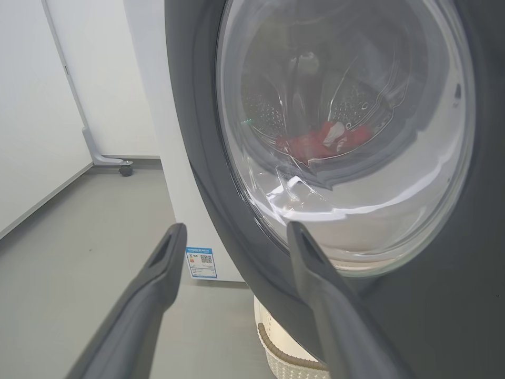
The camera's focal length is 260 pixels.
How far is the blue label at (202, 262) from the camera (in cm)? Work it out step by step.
Actual size ≈ 6.1 cm
Endpoints: (188, 265), (214, 260)
Size in pixels = √((214 - 188)² + (265 - 260)²) = 26 px
Depth = focal length × actual size / size in pixels = 260 × 6.1 / 26 = 61.0 cm
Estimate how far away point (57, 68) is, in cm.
89.1
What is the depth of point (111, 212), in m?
0.873
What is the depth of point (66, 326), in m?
0.538
